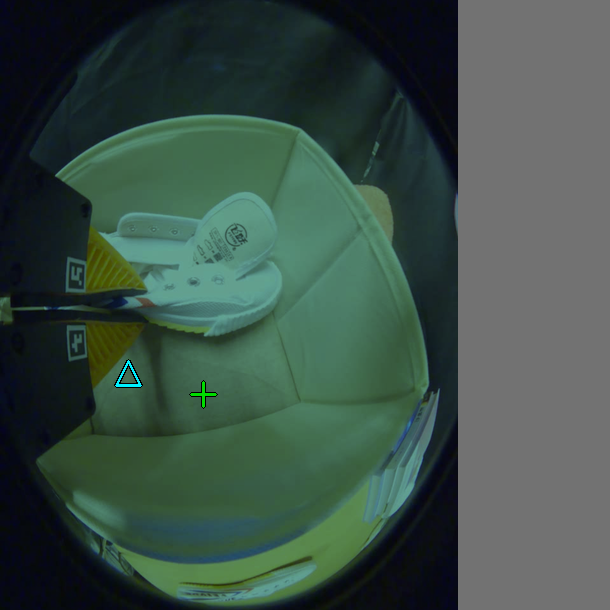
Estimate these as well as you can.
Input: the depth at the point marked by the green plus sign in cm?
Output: 19.2
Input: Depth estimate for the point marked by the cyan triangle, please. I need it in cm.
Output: 19.4
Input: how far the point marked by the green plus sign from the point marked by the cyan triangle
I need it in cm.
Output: 9.7
